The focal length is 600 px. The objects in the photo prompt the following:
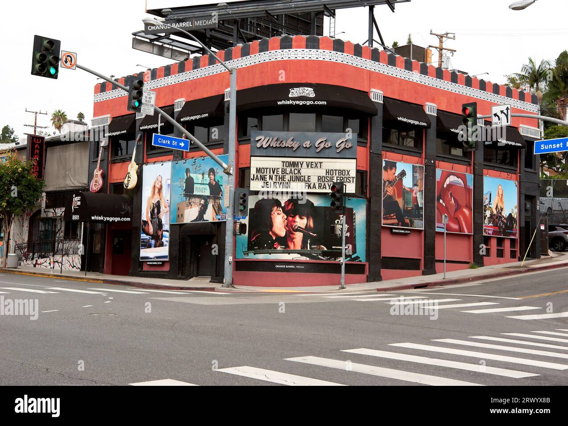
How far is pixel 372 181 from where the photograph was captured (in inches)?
1168

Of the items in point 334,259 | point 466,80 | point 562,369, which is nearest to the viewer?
point 562,369

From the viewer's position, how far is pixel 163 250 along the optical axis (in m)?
32.4

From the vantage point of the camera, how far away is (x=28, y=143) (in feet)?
133

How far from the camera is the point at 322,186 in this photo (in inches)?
1115

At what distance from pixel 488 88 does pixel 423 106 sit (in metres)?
6.12

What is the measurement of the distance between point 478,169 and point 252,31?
54.2ft

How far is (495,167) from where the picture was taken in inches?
1393

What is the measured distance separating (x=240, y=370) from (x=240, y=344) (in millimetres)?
2386

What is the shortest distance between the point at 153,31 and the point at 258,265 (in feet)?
56.3

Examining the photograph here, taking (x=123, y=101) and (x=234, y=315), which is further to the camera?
(x=123, y=101)

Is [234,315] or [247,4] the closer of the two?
[234,315]

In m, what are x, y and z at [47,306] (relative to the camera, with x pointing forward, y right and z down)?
(15.38, -6.06, 2.38)

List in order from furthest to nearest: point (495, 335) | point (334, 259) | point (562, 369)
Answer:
point (334, 259), point (495, 335), point (562, 369)

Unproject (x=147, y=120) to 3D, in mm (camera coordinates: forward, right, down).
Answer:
(33324, -7532, -5136)

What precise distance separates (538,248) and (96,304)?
29.6 meters

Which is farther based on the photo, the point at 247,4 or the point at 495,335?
the point at 247,4

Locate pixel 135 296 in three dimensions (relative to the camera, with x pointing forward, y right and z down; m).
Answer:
(19.11, -4.70, 2.66)

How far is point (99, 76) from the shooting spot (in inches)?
756

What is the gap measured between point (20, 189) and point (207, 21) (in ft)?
50.8

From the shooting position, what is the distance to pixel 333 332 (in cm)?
1255

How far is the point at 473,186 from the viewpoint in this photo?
3412 cm

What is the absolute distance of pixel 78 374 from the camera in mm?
7837
